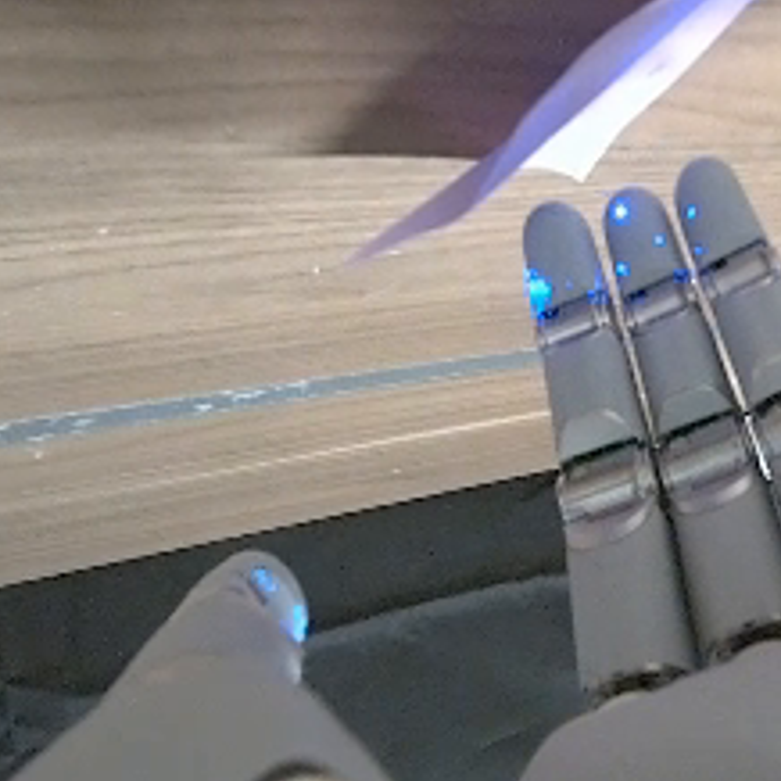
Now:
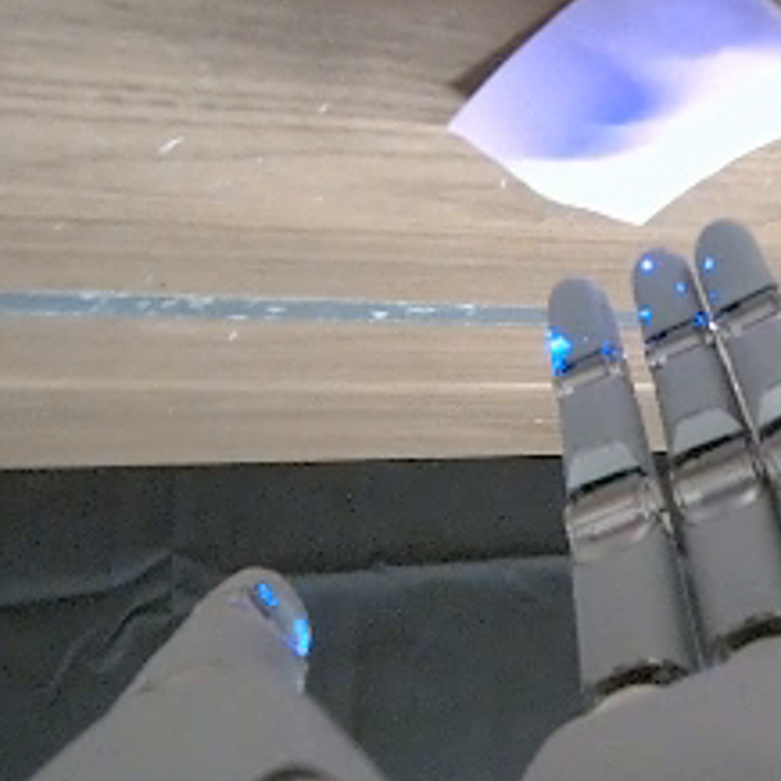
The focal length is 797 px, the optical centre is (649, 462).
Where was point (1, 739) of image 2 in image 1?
out of view
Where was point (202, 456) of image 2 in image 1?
[25, 574]
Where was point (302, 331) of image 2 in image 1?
[120, 436]
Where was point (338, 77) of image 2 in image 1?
[115, 200]
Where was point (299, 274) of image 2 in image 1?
[105, 384]
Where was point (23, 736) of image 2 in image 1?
out of view
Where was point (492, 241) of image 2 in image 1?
[315, 322]
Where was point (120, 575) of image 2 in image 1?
out of view
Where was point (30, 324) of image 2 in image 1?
out of view
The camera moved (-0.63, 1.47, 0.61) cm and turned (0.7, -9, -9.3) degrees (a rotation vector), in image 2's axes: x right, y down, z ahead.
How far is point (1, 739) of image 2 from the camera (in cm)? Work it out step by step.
Same point in image 1: out of view, so can't triangulate
Depth by eye ≈ 44.8 cm
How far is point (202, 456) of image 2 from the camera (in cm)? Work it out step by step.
Same point in image 1: (25, 574)
Lens distortion: small, but non-square pixels can throw off triangulation
Depth by eye ≈ 48.1 cm
